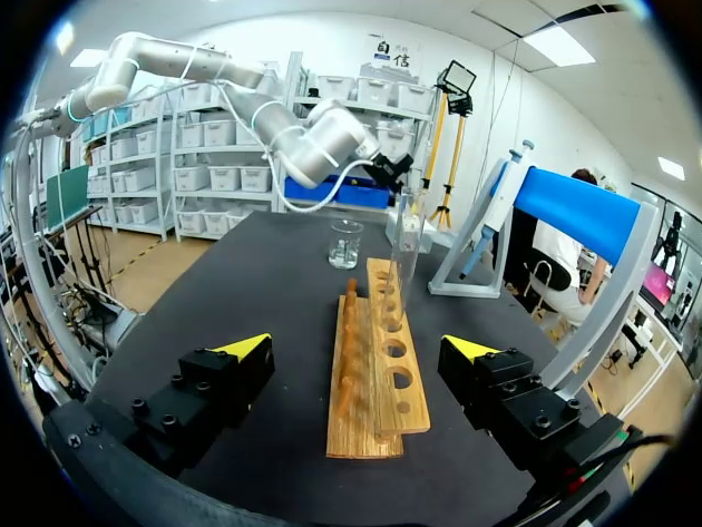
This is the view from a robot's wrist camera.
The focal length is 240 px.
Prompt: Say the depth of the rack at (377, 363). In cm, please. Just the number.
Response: 16.9

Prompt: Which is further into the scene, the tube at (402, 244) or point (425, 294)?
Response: point (425, 294)

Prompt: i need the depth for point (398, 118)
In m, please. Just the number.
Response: 1.790

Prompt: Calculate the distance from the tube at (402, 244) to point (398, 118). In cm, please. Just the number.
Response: 209.8

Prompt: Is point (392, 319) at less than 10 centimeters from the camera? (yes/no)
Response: No

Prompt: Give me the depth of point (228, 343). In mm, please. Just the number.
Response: 259

